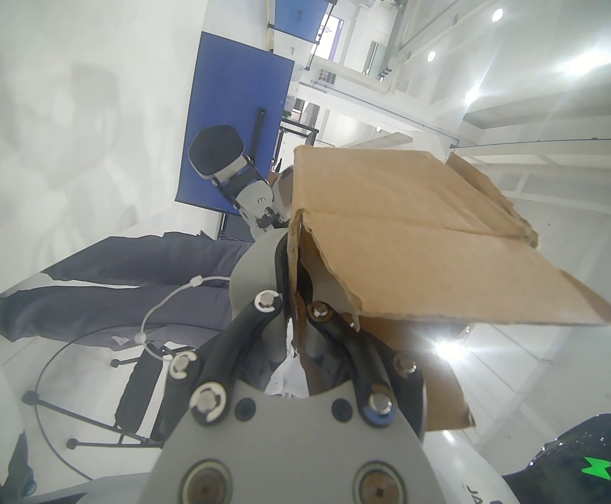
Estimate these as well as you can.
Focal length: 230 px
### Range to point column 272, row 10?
403.2 cm

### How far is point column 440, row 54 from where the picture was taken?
489.6 cm

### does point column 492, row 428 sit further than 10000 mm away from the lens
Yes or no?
no

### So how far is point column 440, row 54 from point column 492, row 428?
797.9 cm

